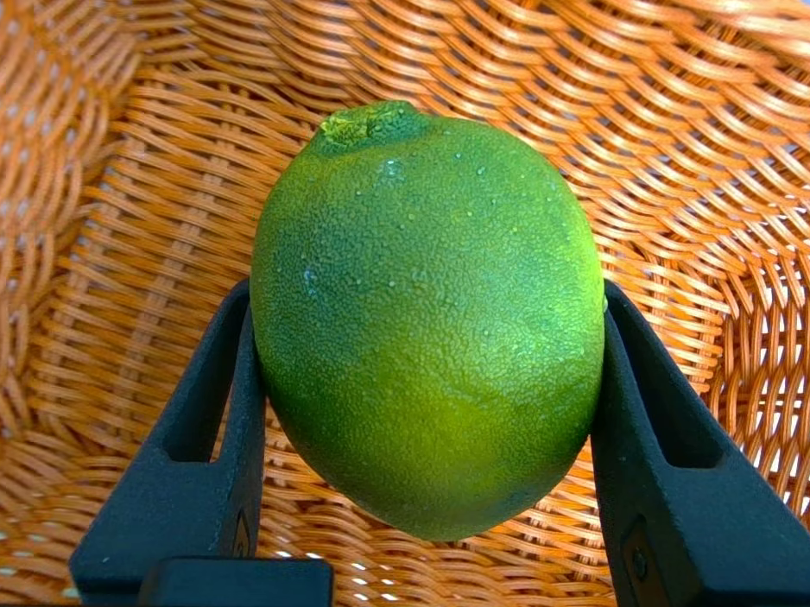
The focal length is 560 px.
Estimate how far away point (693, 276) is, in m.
0.206
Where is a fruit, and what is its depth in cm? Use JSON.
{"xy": [428, 279], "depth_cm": 8.4}
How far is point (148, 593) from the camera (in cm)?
6.2
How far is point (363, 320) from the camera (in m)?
0.085
